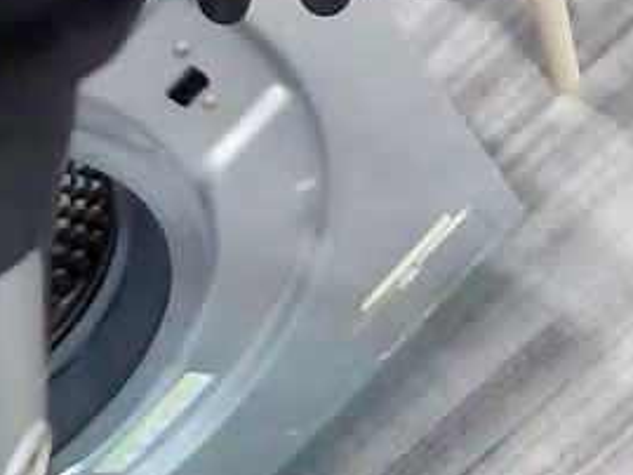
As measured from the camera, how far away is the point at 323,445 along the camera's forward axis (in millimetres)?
688

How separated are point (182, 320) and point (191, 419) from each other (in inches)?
4.41

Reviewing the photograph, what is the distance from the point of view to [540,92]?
670 mm

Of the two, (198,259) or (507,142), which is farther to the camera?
(507,142)

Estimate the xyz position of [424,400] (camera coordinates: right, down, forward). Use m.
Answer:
(0.086, 0.133, 0.659)

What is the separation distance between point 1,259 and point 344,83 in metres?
0.29

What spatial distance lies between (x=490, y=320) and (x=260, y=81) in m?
0.40

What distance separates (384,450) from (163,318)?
33.3cm

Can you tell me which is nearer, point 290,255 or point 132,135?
point 132,135

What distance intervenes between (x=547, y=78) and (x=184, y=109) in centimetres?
45.7

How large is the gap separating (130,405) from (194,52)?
234 mm

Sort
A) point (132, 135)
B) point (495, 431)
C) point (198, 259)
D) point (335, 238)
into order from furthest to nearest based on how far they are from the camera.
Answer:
point (495, 431), point (335, 238), point (198, 259), point (132, 135)

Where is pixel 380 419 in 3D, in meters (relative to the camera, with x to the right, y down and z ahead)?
(0.051, 0.153, 0.671)

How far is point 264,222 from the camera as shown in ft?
1.26

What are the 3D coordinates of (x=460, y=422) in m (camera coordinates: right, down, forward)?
(0.111, 0.146, 0.644)

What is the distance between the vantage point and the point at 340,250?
45.0 cm

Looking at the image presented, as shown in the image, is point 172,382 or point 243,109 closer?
point 243,109

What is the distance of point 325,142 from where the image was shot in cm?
36.5

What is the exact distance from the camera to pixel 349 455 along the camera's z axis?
26.66 inches

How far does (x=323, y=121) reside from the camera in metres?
0.35

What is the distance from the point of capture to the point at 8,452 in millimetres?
81

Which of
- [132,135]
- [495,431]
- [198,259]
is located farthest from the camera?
[495,431]

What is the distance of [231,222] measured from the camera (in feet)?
1.20
